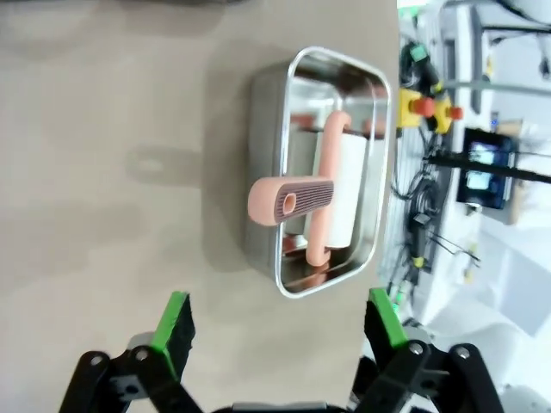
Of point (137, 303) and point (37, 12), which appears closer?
point (37, 12)

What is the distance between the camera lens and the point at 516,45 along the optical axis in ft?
3.649

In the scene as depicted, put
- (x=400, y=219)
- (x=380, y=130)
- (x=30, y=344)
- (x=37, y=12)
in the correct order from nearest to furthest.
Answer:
(x=37, y=12)
(x=30, y=344)
(x=380, y=130)
(x=400, y=219)

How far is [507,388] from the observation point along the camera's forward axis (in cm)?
42.2

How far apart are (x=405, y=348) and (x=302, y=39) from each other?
0.837 ft

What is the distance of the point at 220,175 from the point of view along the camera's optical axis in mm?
232

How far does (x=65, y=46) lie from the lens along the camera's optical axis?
5.51 inches

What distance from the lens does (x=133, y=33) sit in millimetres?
165

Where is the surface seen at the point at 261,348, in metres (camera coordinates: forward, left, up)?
(0.303, 0.013, -0.143)

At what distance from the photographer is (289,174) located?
0.272 m

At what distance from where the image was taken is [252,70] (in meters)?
0.228

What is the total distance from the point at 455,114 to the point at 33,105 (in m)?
0.827

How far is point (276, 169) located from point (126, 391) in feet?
0.497

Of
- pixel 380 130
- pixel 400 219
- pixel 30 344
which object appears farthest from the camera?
pixel 400 219

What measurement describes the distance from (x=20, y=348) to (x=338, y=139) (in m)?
0.290

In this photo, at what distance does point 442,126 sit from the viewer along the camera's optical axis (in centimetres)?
70.9

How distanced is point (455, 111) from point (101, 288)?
81.2 cm

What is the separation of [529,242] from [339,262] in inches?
67.52

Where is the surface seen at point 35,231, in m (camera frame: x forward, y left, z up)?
(0.153, 0.146, -0.013)

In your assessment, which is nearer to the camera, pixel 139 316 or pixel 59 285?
pixel 59 285

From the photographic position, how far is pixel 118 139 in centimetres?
17.8

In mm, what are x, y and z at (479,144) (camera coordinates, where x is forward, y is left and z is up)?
(824, -646, 208)

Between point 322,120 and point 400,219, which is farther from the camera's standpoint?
point 400,219
